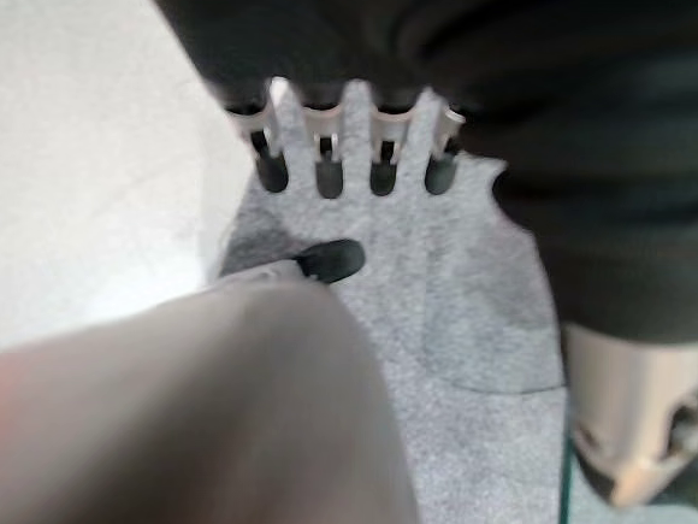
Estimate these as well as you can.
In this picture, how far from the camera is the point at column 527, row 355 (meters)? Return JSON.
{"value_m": 0.657}
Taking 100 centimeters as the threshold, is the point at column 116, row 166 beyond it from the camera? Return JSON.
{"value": false}
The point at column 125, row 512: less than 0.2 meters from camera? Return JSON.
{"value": true}
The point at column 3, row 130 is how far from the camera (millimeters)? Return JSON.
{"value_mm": 642}
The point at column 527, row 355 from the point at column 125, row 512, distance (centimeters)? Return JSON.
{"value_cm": 68.3}
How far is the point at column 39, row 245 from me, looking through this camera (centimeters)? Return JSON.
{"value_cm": 64.4}
